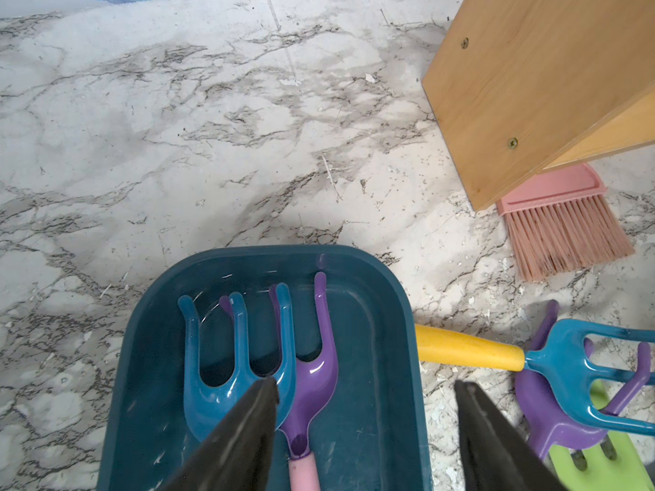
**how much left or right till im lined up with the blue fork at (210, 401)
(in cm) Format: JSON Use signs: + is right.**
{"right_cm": -9.4}

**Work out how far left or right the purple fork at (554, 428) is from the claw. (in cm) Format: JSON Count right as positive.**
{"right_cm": 14.2}

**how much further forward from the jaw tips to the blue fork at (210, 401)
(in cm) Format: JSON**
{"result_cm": 6.0}

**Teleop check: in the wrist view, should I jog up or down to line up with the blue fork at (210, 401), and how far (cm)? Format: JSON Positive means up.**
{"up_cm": -9.1}

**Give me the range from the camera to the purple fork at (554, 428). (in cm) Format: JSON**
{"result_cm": 23.0}

